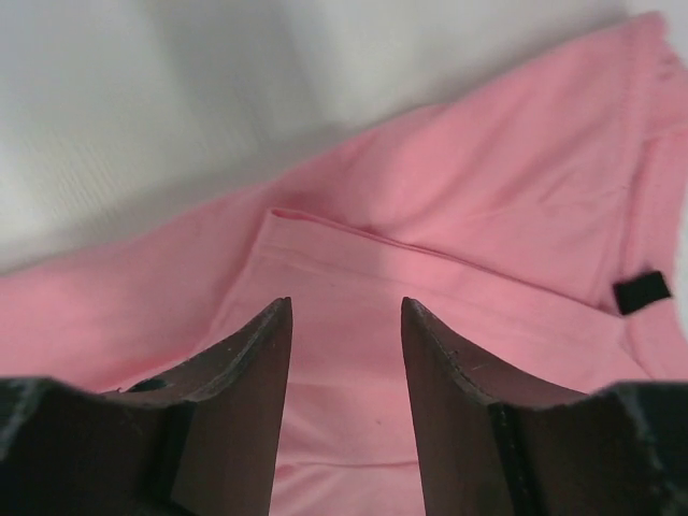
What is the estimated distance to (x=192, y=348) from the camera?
21.2 cm

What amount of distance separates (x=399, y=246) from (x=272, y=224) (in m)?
0.059

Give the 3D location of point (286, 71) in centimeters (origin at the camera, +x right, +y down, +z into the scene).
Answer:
(-2.7, -8.0, 17.8)

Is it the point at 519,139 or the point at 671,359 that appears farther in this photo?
the point at 671,359

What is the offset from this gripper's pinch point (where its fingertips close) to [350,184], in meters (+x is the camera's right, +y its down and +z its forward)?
(0.002, -0.050, 0.035)

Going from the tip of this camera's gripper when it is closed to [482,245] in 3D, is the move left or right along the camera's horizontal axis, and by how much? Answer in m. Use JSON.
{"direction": "right", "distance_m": 0.061}

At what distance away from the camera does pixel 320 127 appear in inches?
7.23

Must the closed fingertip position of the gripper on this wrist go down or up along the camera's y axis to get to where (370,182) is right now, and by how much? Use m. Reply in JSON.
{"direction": "up", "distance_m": 0.051}

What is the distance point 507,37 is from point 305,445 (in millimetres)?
217

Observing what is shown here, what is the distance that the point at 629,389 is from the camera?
0.110 ft

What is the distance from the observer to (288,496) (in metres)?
0.243

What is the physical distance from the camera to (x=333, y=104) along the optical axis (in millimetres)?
180

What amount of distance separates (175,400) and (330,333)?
0.145 meters

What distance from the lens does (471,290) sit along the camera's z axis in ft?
0.640

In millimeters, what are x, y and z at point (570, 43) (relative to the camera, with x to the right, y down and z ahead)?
(86, -84, 161)

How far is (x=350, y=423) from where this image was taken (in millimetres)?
222

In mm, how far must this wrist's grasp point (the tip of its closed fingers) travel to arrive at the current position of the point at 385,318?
56

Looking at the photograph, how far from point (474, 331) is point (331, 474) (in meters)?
0.116

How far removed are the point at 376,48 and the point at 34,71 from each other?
15.2 centimetres

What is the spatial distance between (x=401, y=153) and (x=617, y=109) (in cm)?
8.8

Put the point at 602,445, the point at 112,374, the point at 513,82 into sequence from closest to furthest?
the point at 602,445 < the point at 513,82 < the point at 112,374

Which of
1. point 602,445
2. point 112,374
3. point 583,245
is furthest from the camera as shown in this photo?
point 112,374

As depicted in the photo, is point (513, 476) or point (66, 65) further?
point (66, 65)

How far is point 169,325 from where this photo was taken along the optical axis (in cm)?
21.0

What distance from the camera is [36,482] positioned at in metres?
0.033

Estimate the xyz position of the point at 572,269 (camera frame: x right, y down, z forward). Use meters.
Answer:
(0.102, 0.004, 0.191)
